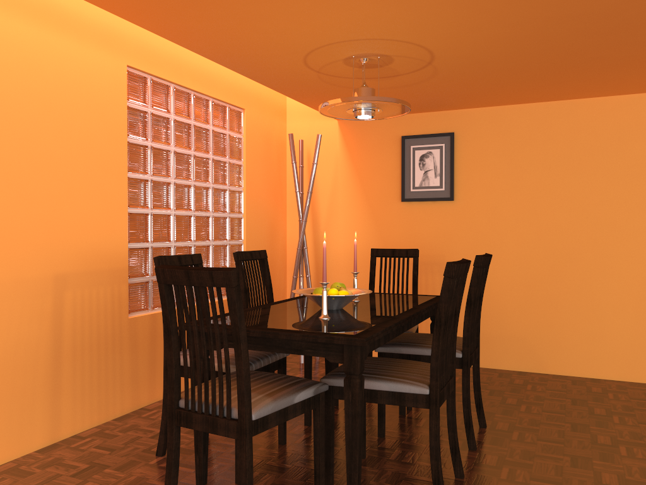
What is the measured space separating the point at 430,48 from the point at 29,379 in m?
2.20

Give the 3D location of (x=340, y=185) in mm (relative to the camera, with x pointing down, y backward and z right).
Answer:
(-418, -4094, 132)

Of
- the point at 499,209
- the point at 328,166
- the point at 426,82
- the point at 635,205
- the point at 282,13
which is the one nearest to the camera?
the point at 282,13

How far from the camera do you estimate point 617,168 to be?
11.0ft

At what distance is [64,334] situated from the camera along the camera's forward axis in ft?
7.94

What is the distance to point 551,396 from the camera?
3.06 metres

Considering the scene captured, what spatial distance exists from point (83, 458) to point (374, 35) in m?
2.08

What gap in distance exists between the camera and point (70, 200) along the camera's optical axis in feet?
8.02

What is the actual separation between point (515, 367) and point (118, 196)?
2.63 m

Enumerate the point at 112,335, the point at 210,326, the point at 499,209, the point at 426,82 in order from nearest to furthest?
the point at 210,326 → the point at 112,335 → the point at 426,82 → the point at 499,209

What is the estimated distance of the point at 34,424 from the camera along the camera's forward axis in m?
2.29

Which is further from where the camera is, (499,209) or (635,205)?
(499,209)

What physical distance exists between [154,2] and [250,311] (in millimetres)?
1203

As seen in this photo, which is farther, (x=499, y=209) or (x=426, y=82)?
(x=499, y=209)

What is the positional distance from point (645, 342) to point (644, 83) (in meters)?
1.49

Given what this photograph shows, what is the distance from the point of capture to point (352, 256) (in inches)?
160

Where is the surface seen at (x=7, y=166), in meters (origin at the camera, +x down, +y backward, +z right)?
(-0.30, -2.17, -1.22)

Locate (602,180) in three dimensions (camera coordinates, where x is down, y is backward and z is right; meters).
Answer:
(-0.37, -3.39, 1.69)

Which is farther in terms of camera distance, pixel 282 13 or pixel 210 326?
pixel 282 13

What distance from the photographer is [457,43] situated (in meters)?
2.43

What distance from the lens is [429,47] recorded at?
8.12 ft

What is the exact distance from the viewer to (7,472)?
2.08 metres

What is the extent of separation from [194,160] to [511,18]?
1883mm
